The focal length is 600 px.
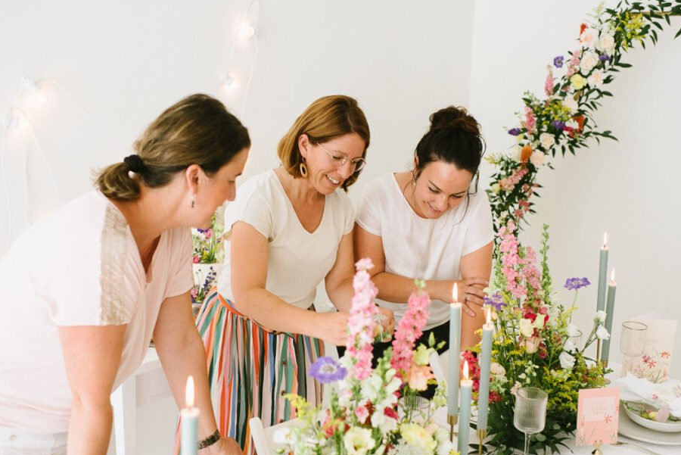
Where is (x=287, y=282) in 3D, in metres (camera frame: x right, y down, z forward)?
(-0.15, 0.16, 1.76)

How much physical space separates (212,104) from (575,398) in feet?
3.46

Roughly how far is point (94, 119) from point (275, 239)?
1054 millimetres

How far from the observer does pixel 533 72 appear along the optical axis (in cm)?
353

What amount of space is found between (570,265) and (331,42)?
1.82m

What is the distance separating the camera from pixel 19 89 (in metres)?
2.06

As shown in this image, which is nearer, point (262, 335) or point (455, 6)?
point (262, 335)

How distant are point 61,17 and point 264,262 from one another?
1.27 metres

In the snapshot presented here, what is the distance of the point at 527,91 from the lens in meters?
3.11

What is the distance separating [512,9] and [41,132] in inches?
108

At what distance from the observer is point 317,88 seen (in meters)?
3.10

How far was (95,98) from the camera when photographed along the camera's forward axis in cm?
228

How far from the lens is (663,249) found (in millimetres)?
3124

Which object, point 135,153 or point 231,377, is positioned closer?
point 135,153

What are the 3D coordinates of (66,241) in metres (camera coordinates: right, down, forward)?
(-0.45, 0.02, 0.98)

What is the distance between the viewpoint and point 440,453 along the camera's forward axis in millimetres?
920

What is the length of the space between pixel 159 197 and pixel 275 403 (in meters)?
0.96

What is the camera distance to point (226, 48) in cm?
268

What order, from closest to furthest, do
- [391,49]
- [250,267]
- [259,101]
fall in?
[250,267], [259,101], [391,49]

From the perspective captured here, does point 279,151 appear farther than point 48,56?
No

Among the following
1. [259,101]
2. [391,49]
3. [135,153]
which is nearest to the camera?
[135,153]

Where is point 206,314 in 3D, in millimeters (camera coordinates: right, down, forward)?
(-408, 266, 1832)

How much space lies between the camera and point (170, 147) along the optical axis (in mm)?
1078
